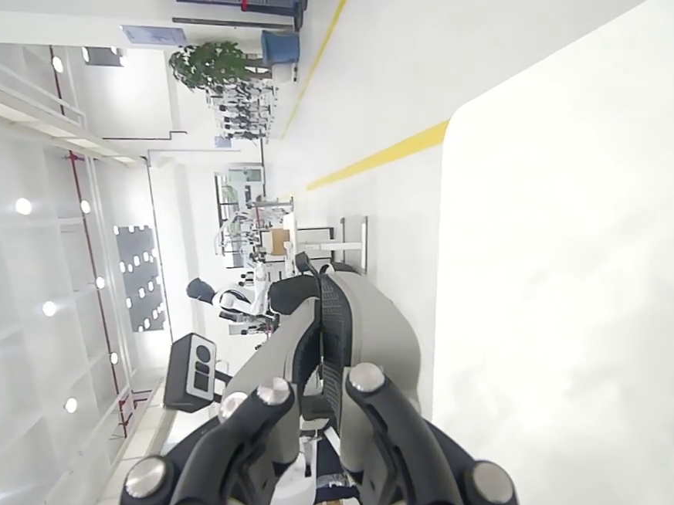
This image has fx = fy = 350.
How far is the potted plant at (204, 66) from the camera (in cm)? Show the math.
Physical size: about 105.7 cm
Opposite edges: (174, 76), (245, 55)
Size in pixels = sqrt((245 - 174)^2 + (76 - 55)^2) = 74 px
Distance from the camera = focal length * physical size / size in pixels = 350 * 105.7 / 74 = 499.9 cm
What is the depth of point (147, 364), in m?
7.21
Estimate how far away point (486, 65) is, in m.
1.38
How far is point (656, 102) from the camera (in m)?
0.27
